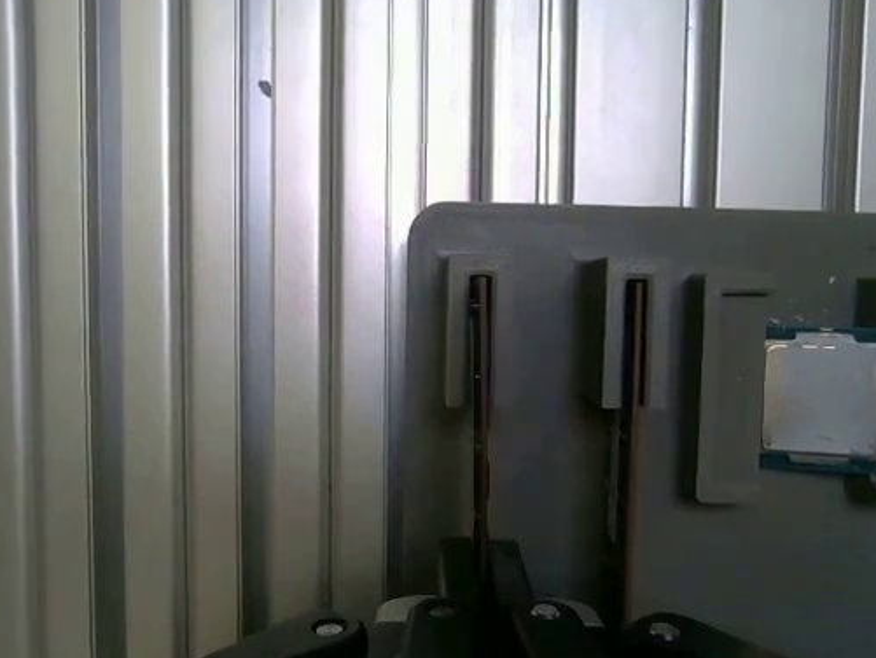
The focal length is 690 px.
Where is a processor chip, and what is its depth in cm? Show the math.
Location: (834, 378)
Opposite edges: (831, 471), (836, 330)
Apparent span = √((836 - 831)² + (471 - 330)²) = 141 px
True span ≈ 3.6 cm
Depth = focal length × true span / apparent span = 690 × 3.6 / 141 = 17.6 cm
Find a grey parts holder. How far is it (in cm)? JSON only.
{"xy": [861, 583], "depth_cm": 18.5}
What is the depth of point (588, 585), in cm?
18.3
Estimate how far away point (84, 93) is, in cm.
17.9
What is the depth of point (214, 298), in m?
0.183
